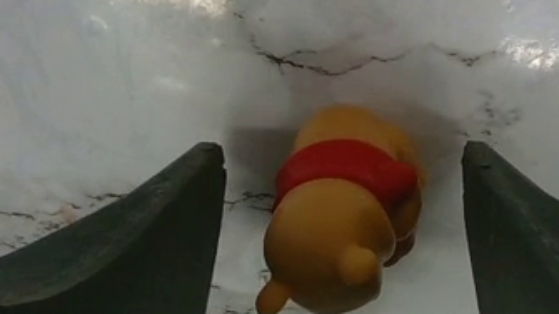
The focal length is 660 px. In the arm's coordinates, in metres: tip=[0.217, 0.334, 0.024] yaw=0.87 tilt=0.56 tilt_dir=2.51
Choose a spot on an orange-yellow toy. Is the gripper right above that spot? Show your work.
Orange-yellow toy: pixel (351, 181)
Going straight down, the gripper lands at: (341, 158)
Gap right in the picture: about 0.003 m
Gap up in the picture: about 0.004 m
Picture right, in the arm's axes = (cos(yaw), sin(yaw)) = (cos(0.87), sin(0.87)) = (0.645, 0.764)
Picture up, in the arm's axes = (-sin(yaw), cos(yaw)) = (-0.764, 0.645)
Move = gap right * picture right + gap up * picture up = 0.003 * (0.645, 0.764) + 0.004 * (-0.764, 0.645) = (-0.001, 0.005) m
Goal = tip + move = (0.217, 0.334) + (-0.001, 0.005) = (0.216, 0.339) m
Distance to move = sqrt((-0.001)^2 + 0.005^2) = 0.005 m
Lined up (within 0.02 m)? 0.005 < 0.02, so yes
